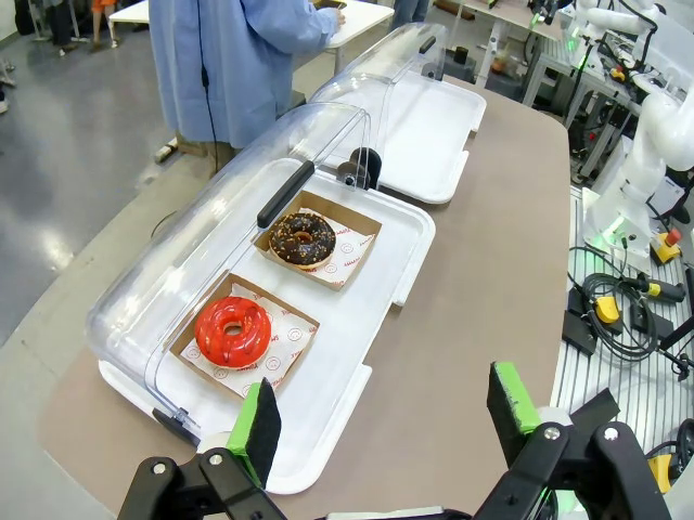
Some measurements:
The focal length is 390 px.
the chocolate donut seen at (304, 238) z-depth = 0.542 meters
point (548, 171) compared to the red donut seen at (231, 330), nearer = the red donut seen at (231, 330)
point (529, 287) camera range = 0.578 meters
